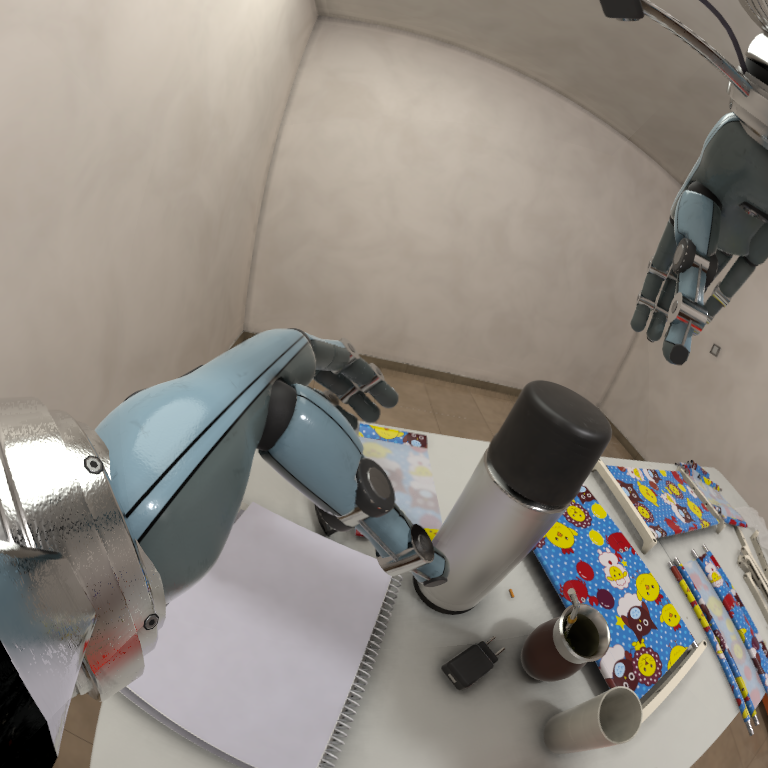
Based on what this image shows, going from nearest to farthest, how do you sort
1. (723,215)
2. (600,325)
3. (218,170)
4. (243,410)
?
(243,410), (723,215), (218,170), (600,325)

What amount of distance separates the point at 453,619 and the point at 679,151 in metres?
3.107

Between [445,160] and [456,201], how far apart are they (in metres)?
0.298

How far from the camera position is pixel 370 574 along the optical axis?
0.333 m

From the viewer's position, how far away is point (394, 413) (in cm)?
208.6

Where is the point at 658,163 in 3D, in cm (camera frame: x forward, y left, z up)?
(176.8, -236.3, 189.8)

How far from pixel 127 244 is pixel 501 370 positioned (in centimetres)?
263.5

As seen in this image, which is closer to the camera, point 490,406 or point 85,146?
point 85,146

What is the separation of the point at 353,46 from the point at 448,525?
2.599 meters

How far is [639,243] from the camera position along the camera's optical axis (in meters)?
2.160

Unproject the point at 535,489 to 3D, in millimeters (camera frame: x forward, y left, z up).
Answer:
(233, -116, -81)

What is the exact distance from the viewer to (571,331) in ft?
8.373

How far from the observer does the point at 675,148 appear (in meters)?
1.380

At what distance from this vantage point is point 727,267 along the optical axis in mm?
1553

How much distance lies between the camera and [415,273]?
226.0 centimetres

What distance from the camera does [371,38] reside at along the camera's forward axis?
4.529 feet

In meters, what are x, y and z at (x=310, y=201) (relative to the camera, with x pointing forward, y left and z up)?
(1.959, 0.482, 1.198)

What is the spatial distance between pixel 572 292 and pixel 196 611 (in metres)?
2.903

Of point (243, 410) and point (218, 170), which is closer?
point (243, 410)

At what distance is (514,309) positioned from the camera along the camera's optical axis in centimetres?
243.3

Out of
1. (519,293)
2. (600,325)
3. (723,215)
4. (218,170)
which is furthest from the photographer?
(600,325)

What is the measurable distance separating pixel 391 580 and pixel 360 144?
228.8cm
